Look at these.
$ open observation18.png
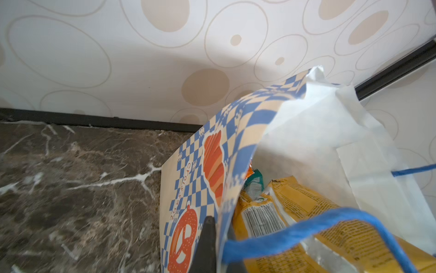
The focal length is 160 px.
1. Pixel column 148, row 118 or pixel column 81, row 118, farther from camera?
pixel column 148, row 118
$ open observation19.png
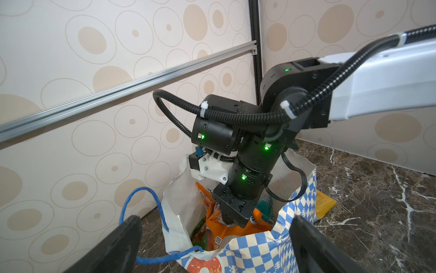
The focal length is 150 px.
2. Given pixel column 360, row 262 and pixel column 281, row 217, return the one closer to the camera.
pixel column 281, row 217
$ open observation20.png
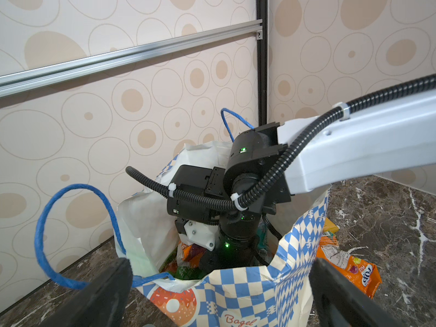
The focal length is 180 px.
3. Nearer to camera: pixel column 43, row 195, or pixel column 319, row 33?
pixel column 43, row 195
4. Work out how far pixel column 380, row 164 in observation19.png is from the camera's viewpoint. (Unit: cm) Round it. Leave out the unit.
54
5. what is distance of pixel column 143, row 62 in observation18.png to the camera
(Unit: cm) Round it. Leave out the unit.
25
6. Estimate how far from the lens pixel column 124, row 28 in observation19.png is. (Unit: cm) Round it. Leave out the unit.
43
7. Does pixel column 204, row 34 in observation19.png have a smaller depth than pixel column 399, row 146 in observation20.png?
no
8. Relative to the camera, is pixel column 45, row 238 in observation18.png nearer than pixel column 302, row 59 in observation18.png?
yes
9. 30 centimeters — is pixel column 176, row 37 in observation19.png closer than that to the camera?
no
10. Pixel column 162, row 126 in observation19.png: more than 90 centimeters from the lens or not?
no
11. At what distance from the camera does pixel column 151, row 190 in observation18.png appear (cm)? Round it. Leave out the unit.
28
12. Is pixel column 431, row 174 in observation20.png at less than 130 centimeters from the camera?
yes
